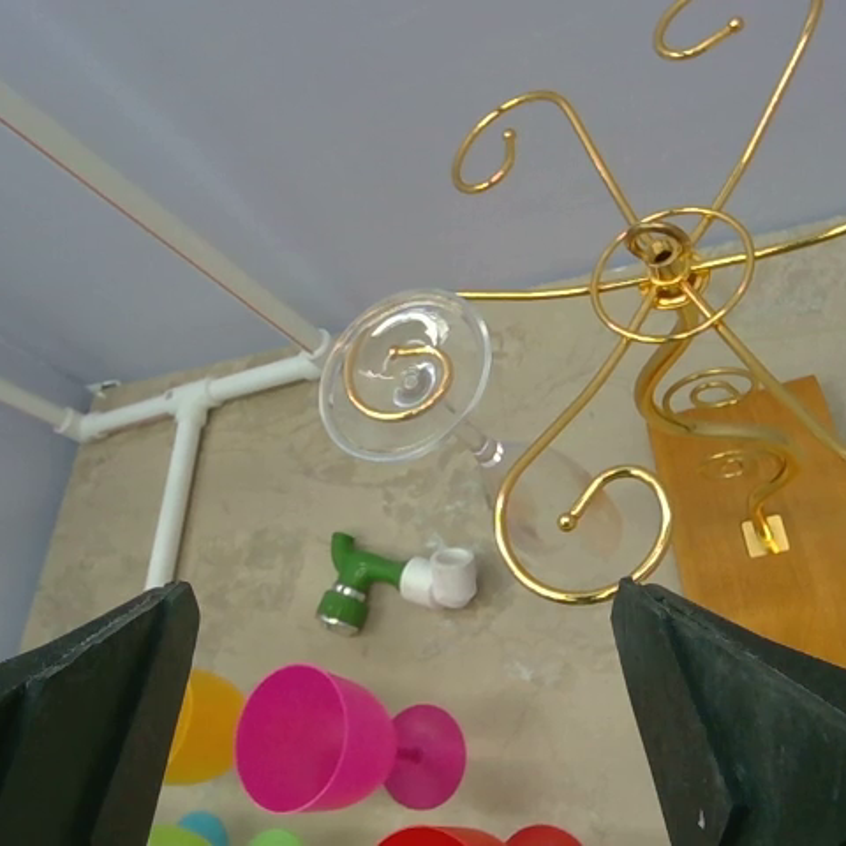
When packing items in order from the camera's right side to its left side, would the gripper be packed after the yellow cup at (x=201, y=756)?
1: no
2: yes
1

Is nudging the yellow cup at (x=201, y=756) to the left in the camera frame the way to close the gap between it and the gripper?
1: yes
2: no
2

